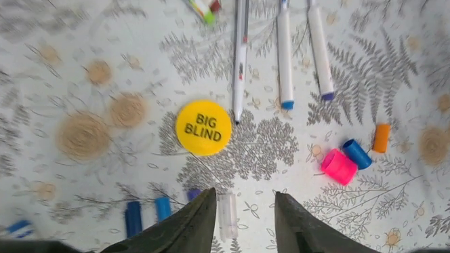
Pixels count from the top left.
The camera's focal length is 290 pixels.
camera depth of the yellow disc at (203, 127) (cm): 25.9
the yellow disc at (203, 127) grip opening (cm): 4.9
